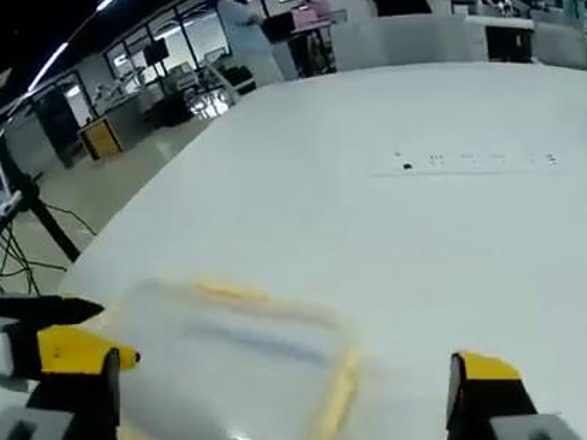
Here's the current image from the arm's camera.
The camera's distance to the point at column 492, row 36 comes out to 1.72 m.
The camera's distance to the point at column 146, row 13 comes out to 3.82 m.
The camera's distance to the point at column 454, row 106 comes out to 0.46 m.
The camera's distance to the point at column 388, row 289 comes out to 0.23 m.
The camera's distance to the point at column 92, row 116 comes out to 4.29 m.
